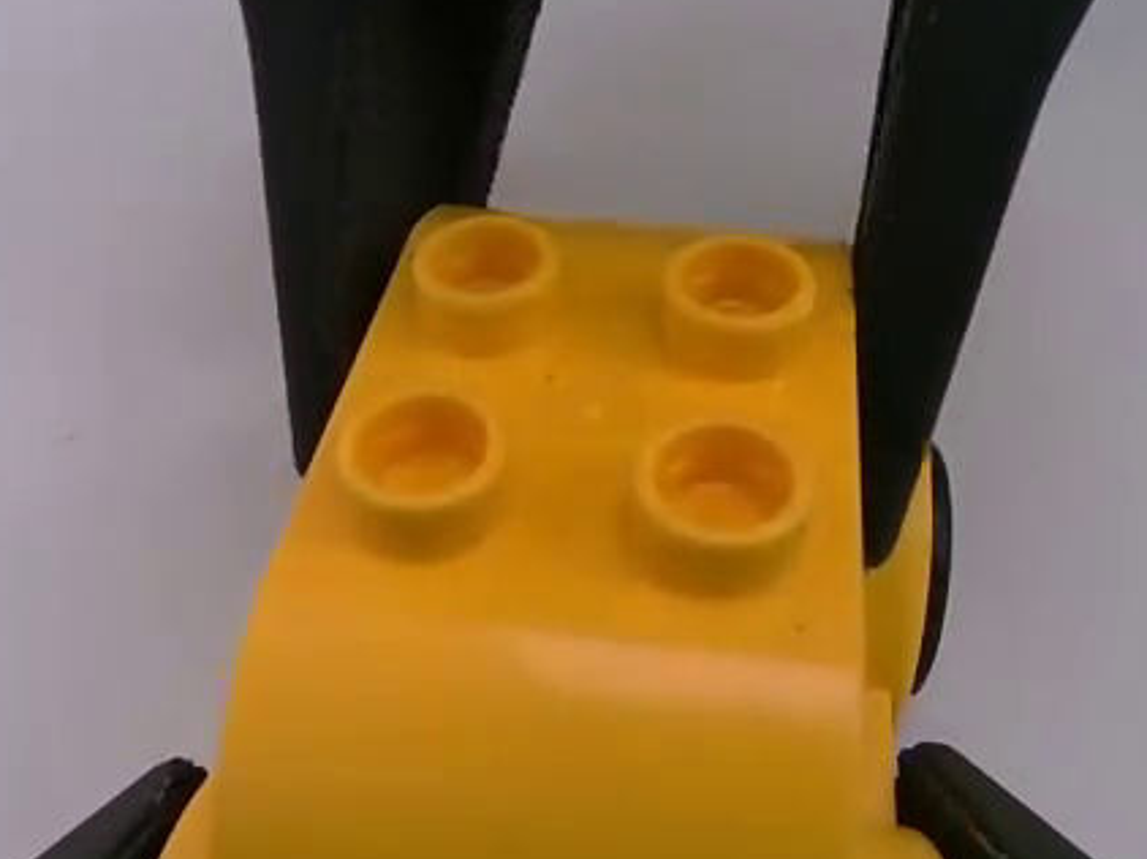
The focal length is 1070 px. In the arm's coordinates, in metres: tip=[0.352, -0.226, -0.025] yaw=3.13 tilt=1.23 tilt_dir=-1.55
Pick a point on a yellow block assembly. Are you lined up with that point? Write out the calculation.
Yellow block assembly: at (531, 841)
Where the gripper would land if lowered vertically: (558, 813)
Offset right in the image ≈ 0.002 m
Offset up in the image ≈ -0.019 m
Image right, in the arm's axes = (cos(yaw), sin(yaw)) = (cos(3.13), sin(3.13)) = (-1.000, 0.012)
Image up, in the arm's axes = (-sin(yaw), cos(yaw)) = (-0.012, -1.000)
Move = offset right × image right + offset up × image up = 0.002 × (-1.000, 0.012) + (-0.019) × (-0.012, -1.000) = (-0.002, 0.019) m
Target = tip + move = (0.352, -0.226) + (-0.002, 0.019) = (0.350, -0.207) m
Distance to move = √((-0.002)² + 0.019²) = 0.019 m
Lined up (within 0.02 m)? 0.019 < 0.02, so yes
